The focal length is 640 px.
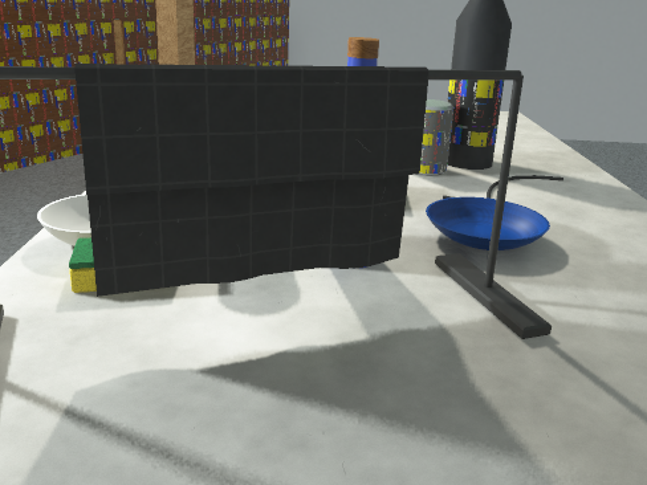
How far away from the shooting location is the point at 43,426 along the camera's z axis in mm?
430

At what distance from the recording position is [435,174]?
39.26 inches

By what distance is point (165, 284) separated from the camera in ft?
1.699

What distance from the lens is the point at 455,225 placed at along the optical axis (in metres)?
0.786

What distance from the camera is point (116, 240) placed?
48.9 centimetres

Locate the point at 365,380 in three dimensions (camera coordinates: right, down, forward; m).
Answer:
(0.032, 0.105, 0.486)

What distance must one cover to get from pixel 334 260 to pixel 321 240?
23 mm

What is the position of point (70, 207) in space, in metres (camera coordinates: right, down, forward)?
(-0.286, -0.040, 0.737)

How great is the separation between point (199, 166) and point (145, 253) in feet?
0.279

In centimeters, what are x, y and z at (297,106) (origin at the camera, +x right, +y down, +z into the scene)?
(-2.0, -10.3, 48.0)

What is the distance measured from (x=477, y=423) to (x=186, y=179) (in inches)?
10.68

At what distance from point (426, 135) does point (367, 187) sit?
46.3 centimetres

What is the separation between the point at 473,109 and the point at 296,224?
1.888ft

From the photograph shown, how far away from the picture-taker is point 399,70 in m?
0.495

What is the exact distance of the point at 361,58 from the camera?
1.976 feet

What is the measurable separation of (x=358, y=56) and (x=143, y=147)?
9.62 inches

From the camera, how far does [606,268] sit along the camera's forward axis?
2.284 feet

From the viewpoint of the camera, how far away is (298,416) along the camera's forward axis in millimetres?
445
